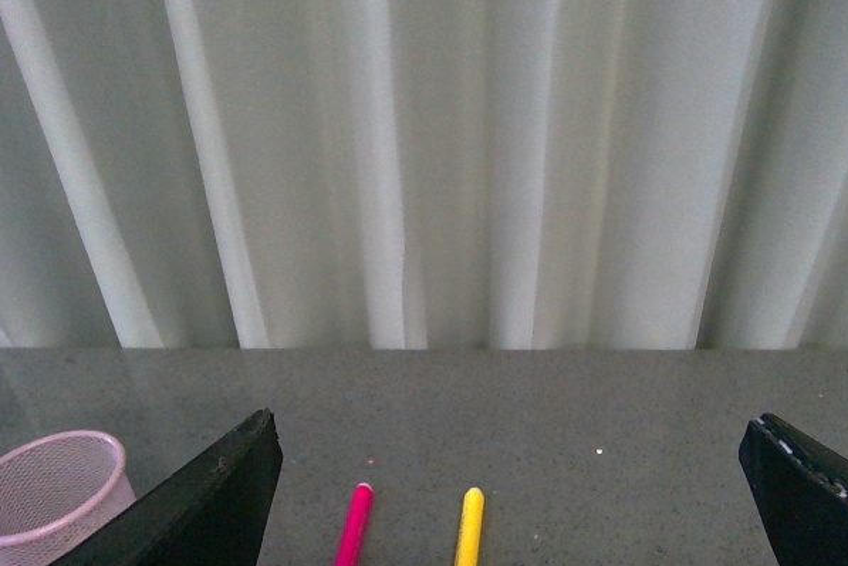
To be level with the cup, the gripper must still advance 186 millimeters.
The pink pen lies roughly 367 millimeters from the fingertips.
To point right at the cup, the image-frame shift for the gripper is down.
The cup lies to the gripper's left.
